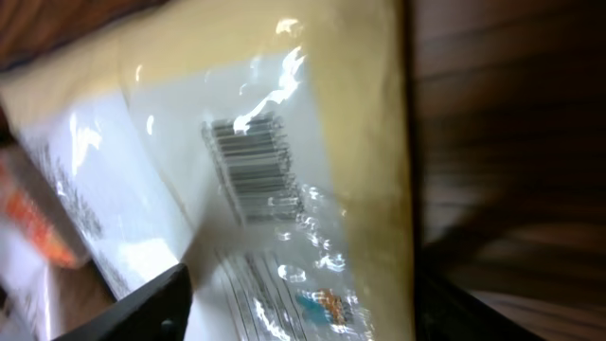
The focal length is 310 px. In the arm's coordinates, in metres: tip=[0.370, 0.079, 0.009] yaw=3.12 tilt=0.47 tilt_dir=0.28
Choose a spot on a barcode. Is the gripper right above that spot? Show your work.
Barcode: pixel (251, 170)
Where the gripper would land: (299, 282)
Offset right in the picture ≈ -0.014 m
Offset up in the picture ≈ 0.038 m
Picture right, in the arm's axes = (cos(yaw), sin(yaw)) = (cos(3.12), sin(3.12)) = (-1.000, 0.022)
Picture up, in the arm's axes = (-sin(yaw), cos(yaw)) = (-0.022, -1.000)
Move = offset right · picture right + offset up · picture up = -0.014 · (-1.000, 0.022) + 0.038 · (-0.022, -1.000) = (0.013, -0.038) m
Target = tip + move = (0.370, 0.079) + (0.013, -0.038) = (0.383, 0.041) m
Length of the move = √(0.013² + (-0.038)²) = 0.040 m
Lined up (within 0.02 m)? 0.040 ≥ 0.02, so no
